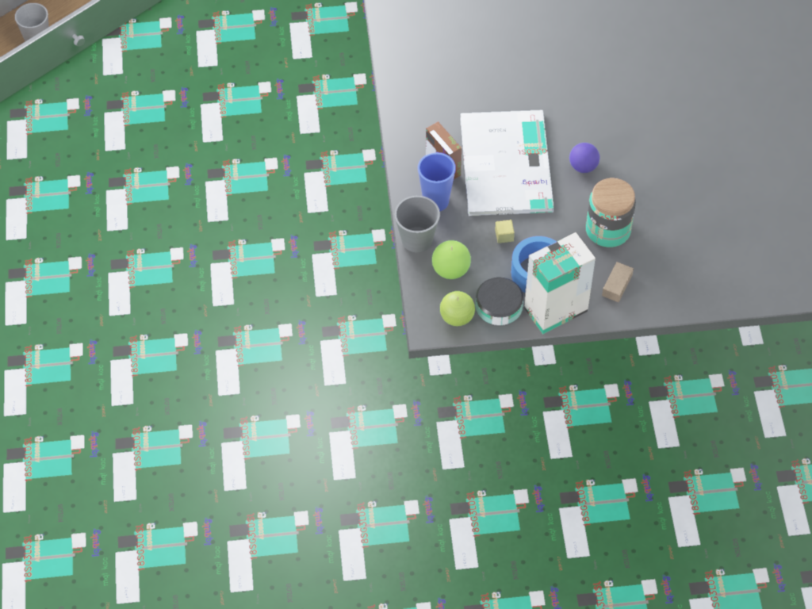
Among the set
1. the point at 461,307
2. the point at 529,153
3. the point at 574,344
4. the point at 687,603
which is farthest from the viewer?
the point at 574,344

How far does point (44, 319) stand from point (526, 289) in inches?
53.64

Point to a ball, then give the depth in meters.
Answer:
[584, 158], 3.420 meters

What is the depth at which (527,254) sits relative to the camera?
335.3 cm

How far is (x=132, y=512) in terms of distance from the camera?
154.66 inches

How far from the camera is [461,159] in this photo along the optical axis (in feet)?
11.219

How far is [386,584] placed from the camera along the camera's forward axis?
3.838 metres

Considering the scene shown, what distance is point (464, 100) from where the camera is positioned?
3.559 m

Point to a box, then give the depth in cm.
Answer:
(559, 282), 315.4 cm

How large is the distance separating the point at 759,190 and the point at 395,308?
1.047 meters

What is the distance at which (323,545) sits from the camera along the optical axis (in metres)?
3.885

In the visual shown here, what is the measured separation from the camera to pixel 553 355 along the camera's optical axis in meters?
4.132

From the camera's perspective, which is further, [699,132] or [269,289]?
[269,289]

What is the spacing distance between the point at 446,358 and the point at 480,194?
2.557ft

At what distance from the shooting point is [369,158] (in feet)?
14.530

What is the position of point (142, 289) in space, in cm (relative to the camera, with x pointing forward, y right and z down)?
(423.1, -60.6, -3.4)

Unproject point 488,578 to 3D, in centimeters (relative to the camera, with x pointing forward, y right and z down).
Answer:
(384.3, 17.3, 57.2)

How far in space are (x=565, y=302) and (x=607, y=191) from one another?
0.753 feet

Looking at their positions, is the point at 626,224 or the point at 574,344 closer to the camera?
the point at 626,224
